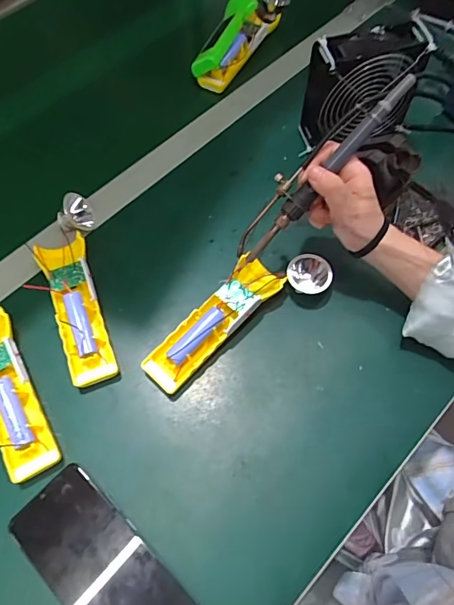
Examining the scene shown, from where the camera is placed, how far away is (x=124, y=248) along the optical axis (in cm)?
48.4

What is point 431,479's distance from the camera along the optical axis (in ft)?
1.69

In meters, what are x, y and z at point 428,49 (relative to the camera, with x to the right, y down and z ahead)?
(0.210, -0.265, 0.467)

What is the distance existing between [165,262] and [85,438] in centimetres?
19.8

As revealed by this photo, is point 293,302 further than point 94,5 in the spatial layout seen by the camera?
No

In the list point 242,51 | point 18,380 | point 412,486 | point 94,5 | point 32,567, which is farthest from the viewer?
point 94,5

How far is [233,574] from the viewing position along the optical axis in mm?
365

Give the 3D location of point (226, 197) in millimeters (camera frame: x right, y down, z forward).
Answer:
(-1, -124, 526)

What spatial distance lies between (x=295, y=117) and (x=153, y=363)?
37.5 cm

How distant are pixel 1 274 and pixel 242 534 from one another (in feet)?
1.14

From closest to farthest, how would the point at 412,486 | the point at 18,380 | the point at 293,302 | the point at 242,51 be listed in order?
the point at 18,380, the point at 293,302, the point at 412,486, the point at 242,51

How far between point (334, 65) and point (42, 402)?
0.44m

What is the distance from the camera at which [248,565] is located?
36.9 cm

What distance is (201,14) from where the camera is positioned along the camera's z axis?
0.77m

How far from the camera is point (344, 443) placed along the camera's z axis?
0.41m

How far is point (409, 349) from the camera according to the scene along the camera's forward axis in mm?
440

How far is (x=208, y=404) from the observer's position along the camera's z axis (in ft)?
1.37

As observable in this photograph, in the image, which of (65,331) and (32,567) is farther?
(65,331)

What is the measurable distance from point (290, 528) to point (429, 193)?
392 millimetres

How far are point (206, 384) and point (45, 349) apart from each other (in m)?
0.17

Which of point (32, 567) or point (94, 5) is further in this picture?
point (94, 5)

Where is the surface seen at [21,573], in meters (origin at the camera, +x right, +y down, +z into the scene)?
(-0.166, 0.219, 0.361)

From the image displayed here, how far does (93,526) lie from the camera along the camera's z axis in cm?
37.3
